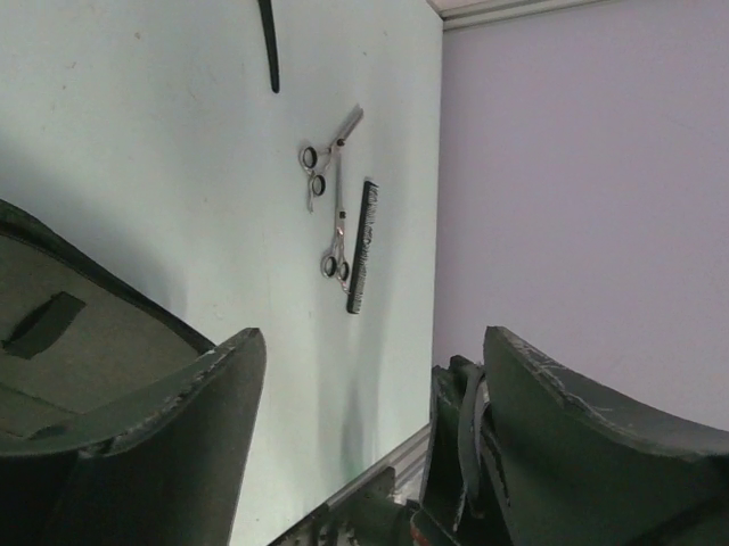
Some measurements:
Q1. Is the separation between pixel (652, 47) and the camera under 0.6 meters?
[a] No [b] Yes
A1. a

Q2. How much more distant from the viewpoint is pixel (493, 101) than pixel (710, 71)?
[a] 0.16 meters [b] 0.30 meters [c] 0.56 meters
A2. a

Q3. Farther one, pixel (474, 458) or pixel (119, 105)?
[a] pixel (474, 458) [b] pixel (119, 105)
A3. b

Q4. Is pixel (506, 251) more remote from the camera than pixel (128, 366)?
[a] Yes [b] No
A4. a

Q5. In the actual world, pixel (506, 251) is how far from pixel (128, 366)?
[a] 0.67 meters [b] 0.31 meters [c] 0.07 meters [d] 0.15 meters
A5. a

